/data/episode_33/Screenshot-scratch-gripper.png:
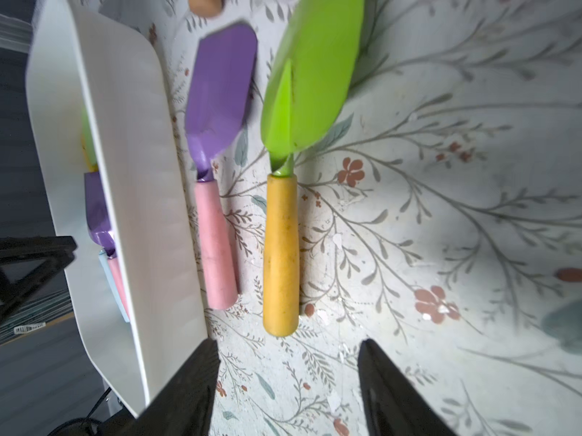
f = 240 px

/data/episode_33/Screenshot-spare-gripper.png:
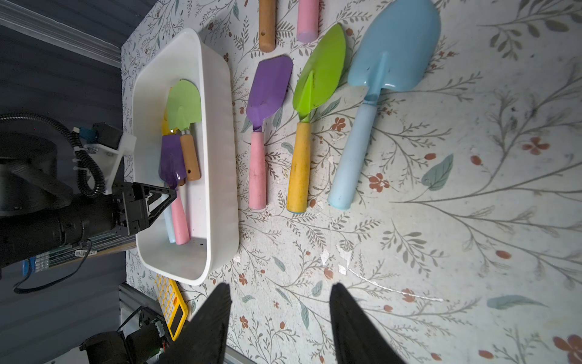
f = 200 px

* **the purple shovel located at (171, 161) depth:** 15.2 in
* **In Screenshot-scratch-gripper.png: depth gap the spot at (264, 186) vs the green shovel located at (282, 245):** 1.4 in
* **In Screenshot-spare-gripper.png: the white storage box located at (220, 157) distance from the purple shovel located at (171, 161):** 6.0 in
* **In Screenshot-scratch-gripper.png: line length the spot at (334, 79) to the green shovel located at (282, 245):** 3.3 in
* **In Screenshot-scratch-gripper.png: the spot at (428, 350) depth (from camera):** 5.1 in
